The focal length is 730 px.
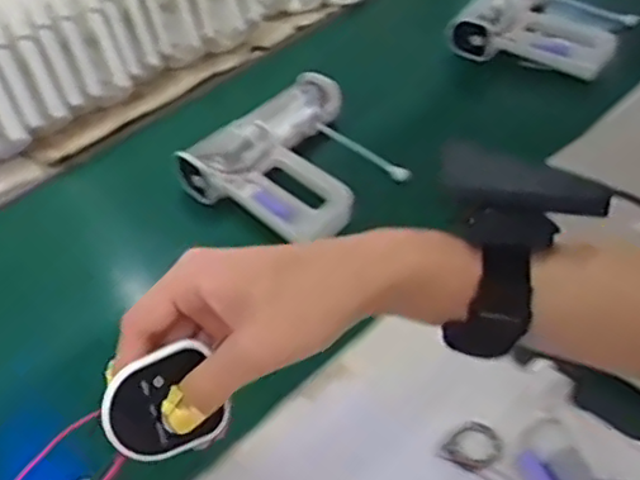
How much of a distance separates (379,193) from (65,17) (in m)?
0.45

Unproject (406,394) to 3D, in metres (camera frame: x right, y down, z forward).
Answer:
(0.063, 0.115, 0.560)

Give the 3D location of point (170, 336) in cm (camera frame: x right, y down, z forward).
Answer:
(-7.1, 4.6, 34.2)

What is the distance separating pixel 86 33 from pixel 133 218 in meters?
0.28

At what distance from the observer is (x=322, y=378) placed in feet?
1.86

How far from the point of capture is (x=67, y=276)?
740 millimetres

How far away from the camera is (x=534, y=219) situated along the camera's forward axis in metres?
0.33

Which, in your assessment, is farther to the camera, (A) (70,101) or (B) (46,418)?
(A) (70,101)

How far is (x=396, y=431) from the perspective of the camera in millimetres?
541

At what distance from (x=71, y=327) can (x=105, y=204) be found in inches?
5.38

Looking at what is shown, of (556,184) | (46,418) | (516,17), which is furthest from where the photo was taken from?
(516,17)

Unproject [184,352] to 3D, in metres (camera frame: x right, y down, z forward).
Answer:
(-0.065, 0.053, 0.343)

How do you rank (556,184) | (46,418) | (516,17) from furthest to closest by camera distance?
(516,17), (46,418), (556,184)

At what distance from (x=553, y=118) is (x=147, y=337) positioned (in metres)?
0.79

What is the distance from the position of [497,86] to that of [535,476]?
59.3 centimetres

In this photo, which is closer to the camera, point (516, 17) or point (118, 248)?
point (118, 248)

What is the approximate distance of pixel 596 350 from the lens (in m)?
0.35

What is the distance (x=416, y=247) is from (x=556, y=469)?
0.889 feet

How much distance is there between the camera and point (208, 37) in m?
0.97

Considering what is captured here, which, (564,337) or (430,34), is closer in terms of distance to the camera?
(564,337)

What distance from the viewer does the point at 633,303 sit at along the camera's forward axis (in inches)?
13.10

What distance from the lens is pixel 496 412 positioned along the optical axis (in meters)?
0.55

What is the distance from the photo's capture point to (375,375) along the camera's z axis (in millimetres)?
568
